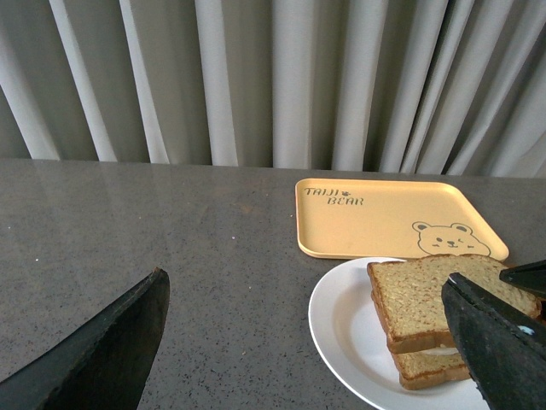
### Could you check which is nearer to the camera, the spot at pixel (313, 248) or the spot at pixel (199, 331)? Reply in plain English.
That's the spot at pixel (199, 331).

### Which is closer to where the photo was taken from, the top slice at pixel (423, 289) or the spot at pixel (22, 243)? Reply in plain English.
The top slice at pixel (423, 289) is nearer the lens.

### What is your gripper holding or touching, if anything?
A slice of bread.

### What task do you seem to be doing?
Making a sandwich.

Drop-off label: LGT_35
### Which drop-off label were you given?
The drop-off label is LGT_35.

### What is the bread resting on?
The bread is on a white plate.

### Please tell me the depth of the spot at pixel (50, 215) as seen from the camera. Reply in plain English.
It's roughly 57.7 cm from the lens.

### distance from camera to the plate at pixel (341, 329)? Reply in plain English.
Approximately 36.9 cm.

